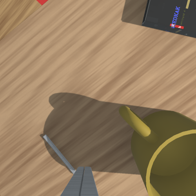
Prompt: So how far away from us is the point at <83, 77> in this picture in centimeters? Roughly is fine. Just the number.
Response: 24

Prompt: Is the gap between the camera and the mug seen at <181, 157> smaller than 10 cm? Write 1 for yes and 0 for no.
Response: 0

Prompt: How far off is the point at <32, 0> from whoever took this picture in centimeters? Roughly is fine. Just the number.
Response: 23

